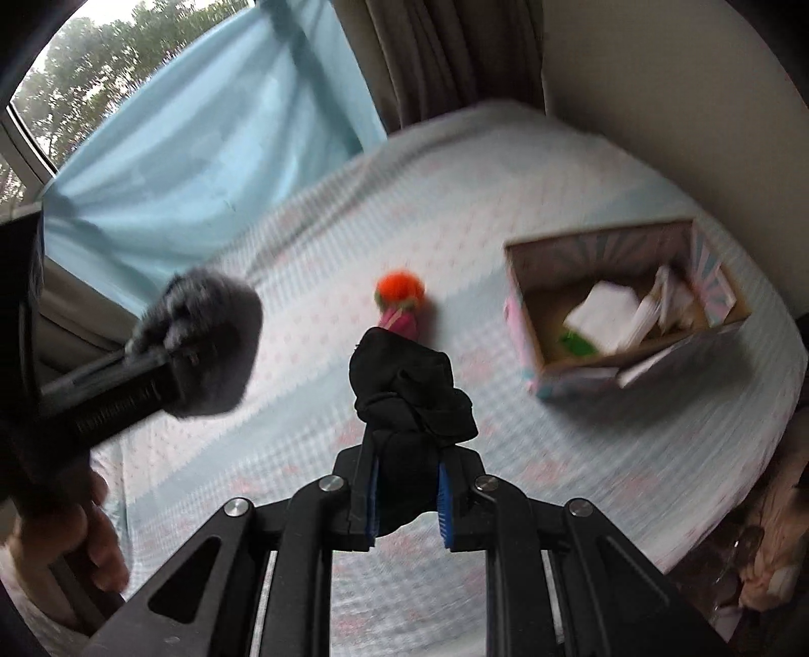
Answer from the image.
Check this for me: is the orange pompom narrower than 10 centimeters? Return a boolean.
True
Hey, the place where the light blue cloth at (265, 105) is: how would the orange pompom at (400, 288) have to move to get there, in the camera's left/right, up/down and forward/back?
39.6 centimeters left, then 61.6 centimeters up, then 21.4 centimeters forward.
